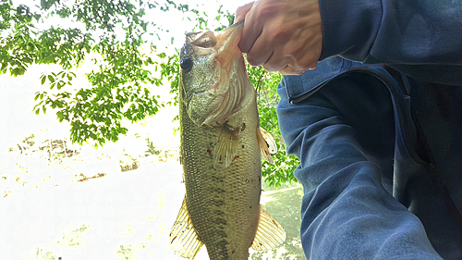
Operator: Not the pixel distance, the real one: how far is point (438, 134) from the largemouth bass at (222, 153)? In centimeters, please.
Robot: 25.3
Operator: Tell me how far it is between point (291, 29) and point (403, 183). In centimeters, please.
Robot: 24.5
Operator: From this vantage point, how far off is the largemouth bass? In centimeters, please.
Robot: 48.9
